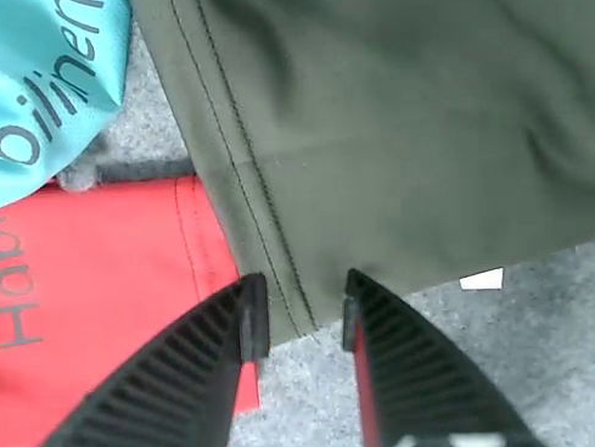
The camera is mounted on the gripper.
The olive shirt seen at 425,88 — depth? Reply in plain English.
Somewhere near 18.6 cm.

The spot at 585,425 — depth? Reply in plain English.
Somewhere near 27.7 cm.

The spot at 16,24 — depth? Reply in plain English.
Somewhere near 15.4 cm.

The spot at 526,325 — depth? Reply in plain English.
Somewhere near 23.7 cm.

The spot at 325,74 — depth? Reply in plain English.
Somewhere near 18.0 cm.

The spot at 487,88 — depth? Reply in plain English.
Somewhere near 18.9 cm.

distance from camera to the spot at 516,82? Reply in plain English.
18.9 cm.

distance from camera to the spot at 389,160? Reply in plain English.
It's about 19.2 cm away.

